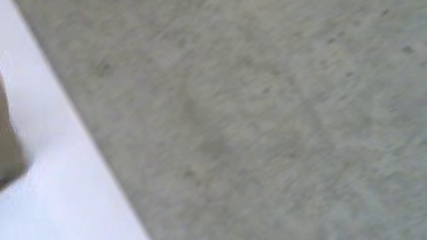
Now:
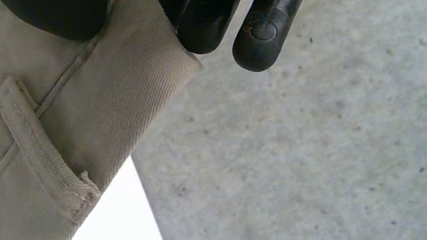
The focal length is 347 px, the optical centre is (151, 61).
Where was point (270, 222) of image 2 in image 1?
[214, 91]
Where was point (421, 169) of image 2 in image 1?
[384, 11]
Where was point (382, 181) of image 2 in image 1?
[342, 30]
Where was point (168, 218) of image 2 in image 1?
[90, 103]
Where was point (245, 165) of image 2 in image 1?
[182, 28]
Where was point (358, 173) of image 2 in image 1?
[316, 24]
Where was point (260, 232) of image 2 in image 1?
[203, 104]
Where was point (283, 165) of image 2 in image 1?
[229, 23]
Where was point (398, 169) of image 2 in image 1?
[360, 15]
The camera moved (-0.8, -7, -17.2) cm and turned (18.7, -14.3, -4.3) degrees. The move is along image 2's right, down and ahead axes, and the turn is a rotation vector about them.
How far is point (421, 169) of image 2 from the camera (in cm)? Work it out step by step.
In image 1: (384, 11)
Lens distortion: small
With the camera's turn undone = (384, 11) rotated by (-18.7, 14.3, 4.3) degrees = (544, 154)
Shift in x = 544 − 421 = 123 px
Pixels from centre = 544 − 151 = 393 px
Depth = (focal length × move right − pixels from centre × move ahead) ÷ shift = (347 × (-0.8) − 393 × (-17.2)) ÷ 123 = (-277.6 − (-6759.6)) ÷ 123 = 6482 ÷ 123 = 52.7 cm
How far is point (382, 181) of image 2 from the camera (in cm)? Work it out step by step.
In image 1: (342, 30)
Lens distortion: small
With the camera's turn undone = (342, 30) rotated by (-18.7, 14.3, 4.3) degrees = (484, 173)
Shift in x = 484 − 382 = 102 px
Pixels from centre = 484 − 151 = 333 px
Depth = (focal length × move right − pixels from centre × move ahead) ÷ shift = (347 × (-0.8) − 333 × (-17.2)) ÷ 102 = (-277.6 − (-5727.6)) ÷ 102 = 5450 ÷ 102 = 53.4 cm
